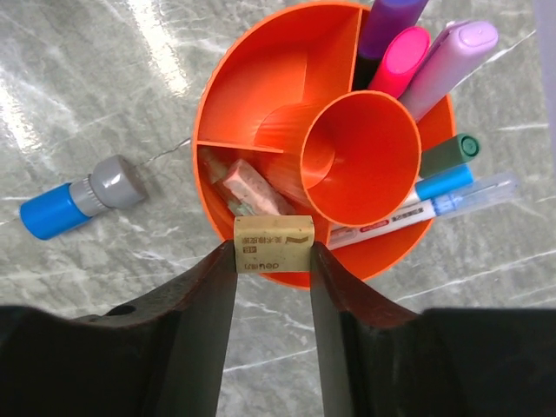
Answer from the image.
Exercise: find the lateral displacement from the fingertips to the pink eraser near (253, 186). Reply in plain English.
Measured sideways from the fingers, the position of the pink eraser near (253, 186) is 0.014 meters to the left.
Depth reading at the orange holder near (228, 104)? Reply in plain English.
The depth of the orange holder near (228, 104) is 0.215 meters.
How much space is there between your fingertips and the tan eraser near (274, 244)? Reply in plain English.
The tan eraser near (274, 244) is located 0.010 meters from the end effector's fingertips.
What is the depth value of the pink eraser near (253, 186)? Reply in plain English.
The z-distance from the camera to the pink eraser near (253, 186) is 0.204 meters.
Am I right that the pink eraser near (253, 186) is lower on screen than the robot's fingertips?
No.
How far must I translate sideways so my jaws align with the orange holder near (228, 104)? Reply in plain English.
The sideways correction needed to align the end effector with the orange holder near (228, 104) is 0.031 meters to the left.
